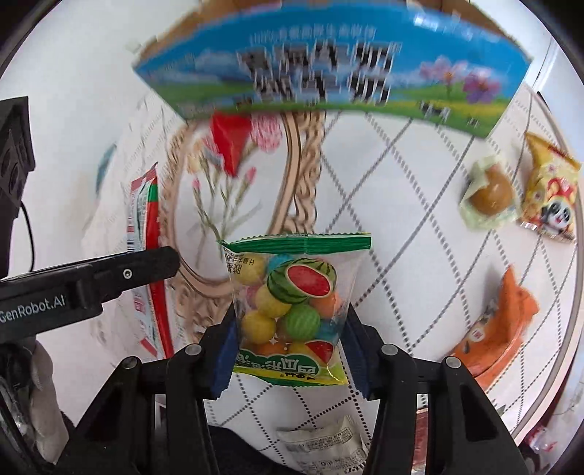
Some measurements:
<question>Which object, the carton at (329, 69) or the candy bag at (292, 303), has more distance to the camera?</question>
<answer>The carton</answer>
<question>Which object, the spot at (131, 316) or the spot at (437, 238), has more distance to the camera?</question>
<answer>The spot at (131, 316)</answer>
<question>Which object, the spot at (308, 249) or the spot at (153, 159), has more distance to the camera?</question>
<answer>The spot at (153, 159)</answer>
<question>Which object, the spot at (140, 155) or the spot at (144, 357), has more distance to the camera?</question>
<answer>The spot at (140, 155)</answer>
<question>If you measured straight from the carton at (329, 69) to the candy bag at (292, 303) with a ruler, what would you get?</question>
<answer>18.3 cm</answer>
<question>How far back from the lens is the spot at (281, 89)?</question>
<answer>17.7 cm</answer>
